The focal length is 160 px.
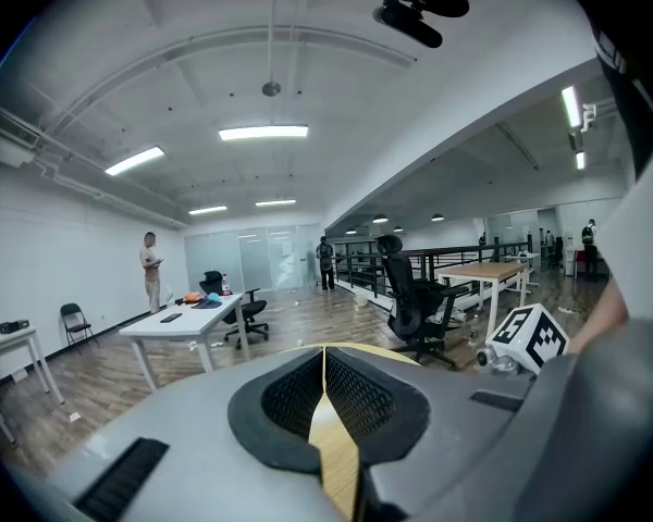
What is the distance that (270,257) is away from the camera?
5.883 meters

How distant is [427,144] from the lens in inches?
60.82

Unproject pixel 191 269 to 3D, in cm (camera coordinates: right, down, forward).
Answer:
(-502.0, 26.9, 507.1)

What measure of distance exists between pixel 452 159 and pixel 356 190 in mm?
3249

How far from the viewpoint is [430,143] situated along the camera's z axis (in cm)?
149.5

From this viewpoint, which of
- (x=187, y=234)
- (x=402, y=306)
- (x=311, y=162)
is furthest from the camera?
(x=187, y=234)

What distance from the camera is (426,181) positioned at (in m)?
5.063

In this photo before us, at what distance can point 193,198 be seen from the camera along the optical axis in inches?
181.53

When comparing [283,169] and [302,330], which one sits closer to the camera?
[302,330]

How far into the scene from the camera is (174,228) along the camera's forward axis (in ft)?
14.706

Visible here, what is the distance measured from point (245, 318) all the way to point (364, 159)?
346.3 centimetres

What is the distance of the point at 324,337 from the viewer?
6.875 feet

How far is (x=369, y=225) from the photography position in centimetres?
675.3

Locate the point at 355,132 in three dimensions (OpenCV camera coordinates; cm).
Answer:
(62.2, -277.9, 301.2)

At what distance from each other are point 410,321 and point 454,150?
15.771 ft

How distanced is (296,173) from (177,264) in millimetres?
5077

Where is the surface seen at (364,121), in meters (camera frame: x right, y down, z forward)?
(0.732, -2.728, 2.624)

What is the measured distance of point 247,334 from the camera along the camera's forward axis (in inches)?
90.10

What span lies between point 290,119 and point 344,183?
6.548 feet

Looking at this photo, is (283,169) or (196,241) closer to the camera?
(283,169)

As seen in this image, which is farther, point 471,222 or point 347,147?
point 471,222

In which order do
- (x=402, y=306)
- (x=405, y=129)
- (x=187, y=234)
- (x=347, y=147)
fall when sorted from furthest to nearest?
1. (x=187, y=234)
2. (x=347, y=147)
3. (x=405, y=129)
4. (x=402, y=306)

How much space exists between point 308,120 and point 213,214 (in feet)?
15.772
